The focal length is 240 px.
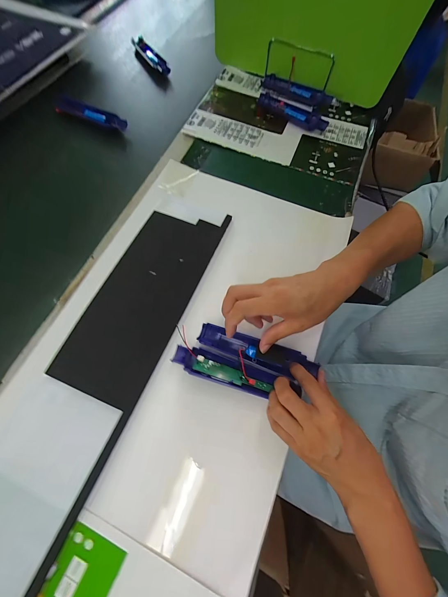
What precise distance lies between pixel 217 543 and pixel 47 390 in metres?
0.273

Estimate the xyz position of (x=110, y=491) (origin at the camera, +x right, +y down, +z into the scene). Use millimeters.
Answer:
(-132, 225, 283)

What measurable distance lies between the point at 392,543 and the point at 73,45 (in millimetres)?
1060

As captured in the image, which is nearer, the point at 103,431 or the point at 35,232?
the point at 103,431

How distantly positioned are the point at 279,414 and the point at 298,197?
387 mm

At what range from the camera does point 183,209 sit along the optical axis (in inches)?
17.56

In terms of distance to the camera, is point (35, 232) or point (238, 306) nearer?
point (238, 306)

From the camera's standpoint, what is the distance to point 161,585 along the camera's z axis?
250 millimetres

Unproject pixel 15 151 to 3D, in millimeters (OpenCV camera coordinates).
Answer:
(-510, -360, 595)

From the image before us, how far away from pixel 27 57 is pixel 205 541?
0.993 meters

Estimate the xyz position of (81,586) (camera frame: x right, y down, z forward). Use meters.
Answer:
(-0.149, 0.301, 0.253)

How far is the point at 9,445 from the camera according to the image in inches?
11.63

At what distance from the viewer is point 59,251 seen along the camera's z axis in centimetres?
81.8

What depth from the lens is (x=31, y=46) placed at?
1.911ft

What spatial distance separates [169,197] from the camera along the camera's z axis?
45.6 centimetres

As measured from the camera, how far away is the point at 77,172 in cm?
63.3

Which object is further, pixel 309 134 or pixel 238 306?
pixel 309 134

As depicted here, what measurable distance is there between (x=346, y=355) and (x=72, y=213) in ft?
2.687

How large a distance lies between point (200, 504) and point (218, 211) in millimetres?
435

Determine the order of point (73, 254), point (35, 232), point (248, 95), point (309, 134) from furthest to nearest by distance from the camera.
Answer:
point (73, 254) > point (35, 232) > point (248, 95) > point (309, 134)

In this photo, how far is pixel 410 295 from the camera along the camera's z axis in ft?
1.007

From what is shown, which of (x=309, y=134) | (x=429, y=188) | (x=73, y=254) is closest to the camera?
(x=429, y=188)

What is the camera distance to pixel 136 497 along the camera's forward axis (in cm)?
28.1
